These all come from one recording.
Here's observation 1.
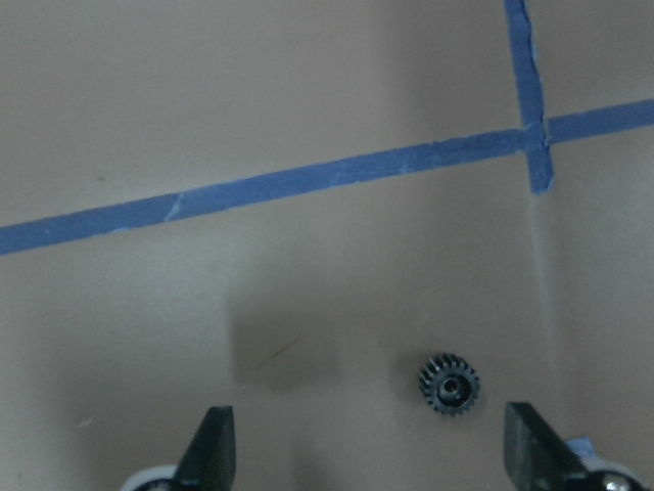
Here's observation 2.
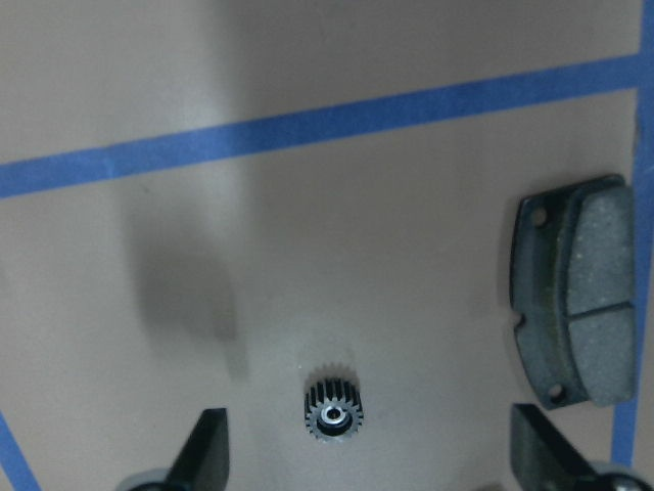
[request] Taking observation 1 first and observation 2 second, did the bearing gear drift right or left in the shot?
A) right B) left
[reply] B) left
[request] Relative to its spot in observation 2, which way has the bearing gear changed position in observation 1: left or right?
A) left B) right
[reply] B) right
